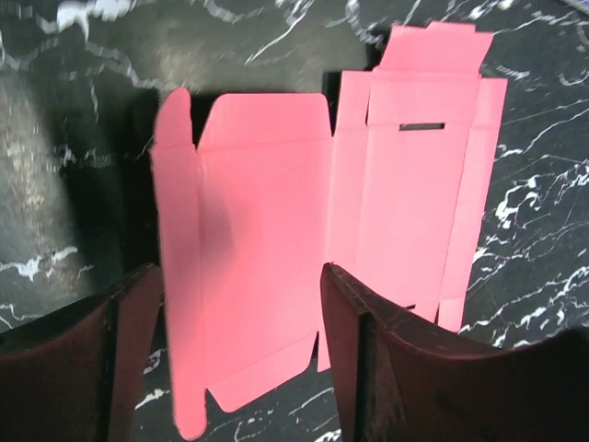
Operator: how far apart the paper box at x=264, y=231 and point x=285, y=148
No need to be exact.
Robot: 4 cm
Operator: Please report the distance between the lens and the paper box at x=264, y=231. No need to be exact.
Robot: 21 cm
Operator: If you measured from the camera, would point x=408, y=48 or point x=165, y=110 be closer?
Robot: point x=165, y=110
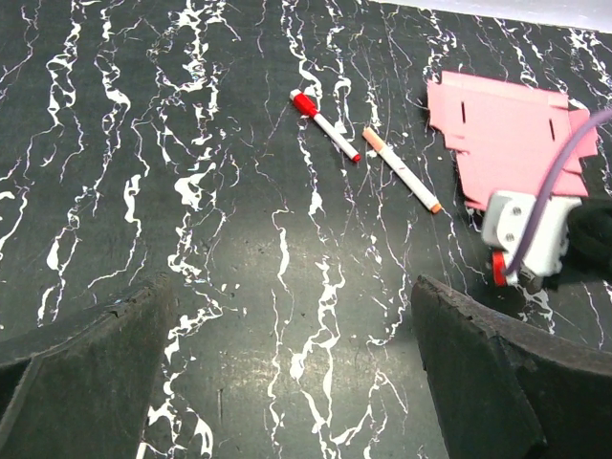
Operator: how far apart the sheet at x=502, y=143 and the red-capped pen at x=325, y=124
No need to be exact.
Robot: 23 cm
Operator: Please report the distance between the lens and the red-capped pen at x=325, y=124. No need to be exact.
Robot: 46 cm
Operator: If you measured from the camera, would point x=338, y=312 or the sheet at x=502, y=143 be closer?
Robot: point x=338, y=312
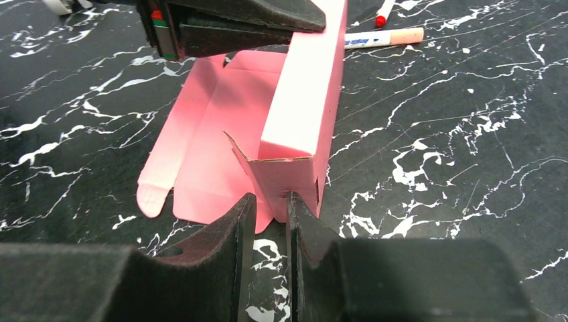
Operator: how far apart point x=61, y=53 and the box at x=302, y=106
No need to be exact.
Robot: 29 cm
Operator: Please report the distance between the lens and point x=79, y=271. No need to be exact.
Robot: 3 cm
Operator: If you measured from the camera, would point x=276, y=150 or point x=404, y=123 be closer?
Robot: point x=276, y=150
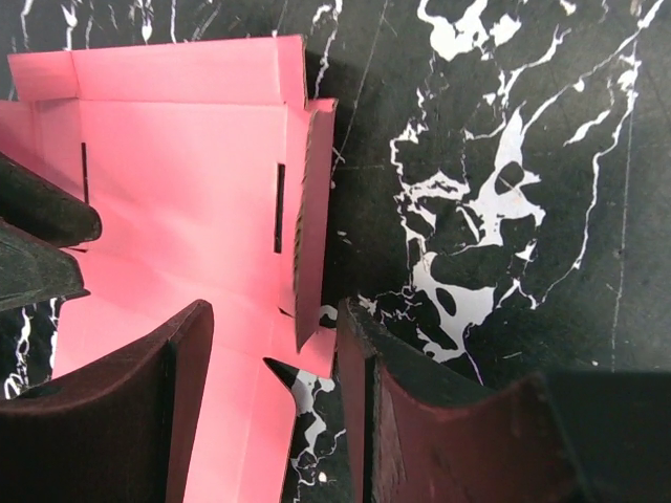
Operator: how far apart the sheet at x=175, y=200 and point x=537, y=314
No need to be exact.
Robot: 15 cm
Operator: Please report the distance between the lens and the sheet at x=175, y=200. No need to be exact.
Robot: 20 cm
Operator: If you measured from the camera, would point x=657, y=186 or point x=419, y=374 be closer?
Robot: point x=419, y=374
